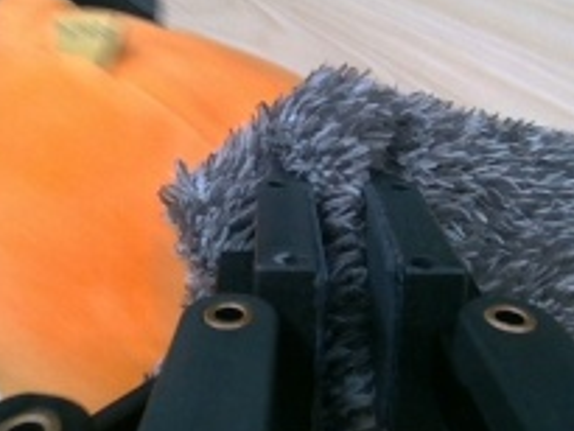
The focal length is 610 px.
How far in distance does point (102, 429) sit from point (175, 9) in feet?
1.170

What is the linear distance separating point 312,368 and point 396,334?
0.011 meters

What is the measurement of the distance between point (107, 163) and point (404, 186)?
6.7 centimetres

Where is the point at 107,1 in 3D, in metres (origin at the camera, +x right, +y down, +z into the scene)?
(-0.053, -0.063, 0.173)

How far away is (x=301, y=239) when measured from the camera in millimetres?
80

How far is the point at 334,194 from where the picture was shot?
105mm

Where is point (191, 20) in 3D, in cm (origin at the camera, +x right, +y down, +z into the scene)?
(-5.9, -12.1, 36.8)

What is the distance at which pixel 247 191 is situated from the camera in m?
0.107

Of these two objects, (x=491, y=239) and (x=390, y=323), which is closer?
(x=390, y=323)

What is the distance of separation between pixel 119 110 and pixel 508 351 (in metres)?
0.100

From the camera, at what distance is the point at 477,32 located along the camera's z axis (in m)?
0.297

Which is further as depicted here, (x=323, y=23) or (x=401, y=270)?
(x=323, y=23)

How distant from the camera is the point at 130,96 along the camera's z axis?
13.6 centimetres

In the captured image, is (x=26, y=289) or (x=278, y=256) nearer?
(x=278, y=256)

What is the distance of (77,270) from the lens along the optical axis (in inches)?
4.91

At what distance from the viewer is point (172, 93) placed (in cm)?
13.9

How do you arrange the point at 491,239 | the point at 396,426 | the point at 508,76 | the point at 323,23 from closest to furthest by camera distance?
the point at 396,426 → the point at 491,239 → the point at 508,76 → the point at 323,23

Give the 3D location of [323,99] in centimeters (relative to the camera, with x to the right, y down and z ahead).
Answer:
(0.7, -2.3, 11.8)

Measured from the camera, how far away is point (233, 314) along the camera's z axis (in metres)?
0.071

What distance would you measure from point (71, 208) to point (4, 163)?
0.069 ft

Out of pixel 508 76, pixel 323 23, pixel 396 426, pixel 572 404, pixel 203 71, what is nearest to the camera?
pixel 572 404

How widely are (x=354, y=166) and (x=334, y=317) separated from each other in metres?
0.030

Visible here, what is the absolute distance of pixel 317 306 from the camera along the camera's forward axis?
75 millimetres
